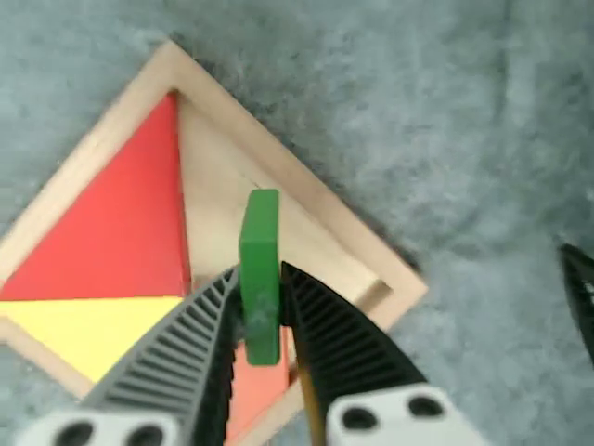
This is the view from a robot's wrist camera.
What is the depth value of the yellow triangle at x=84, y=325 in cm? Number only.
14.7
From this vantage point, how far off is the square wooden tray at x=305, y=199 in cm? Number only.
13.4
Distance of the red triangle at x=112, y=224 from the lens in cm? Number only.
13.8
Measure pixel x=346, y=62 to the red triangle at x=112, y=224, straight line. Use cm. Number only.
9.0
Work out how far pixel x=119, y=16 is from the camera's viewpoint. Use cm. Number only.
12.5
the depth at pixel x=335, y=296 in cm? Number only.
10.8
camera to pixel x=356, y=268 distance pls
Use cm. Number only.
14.4
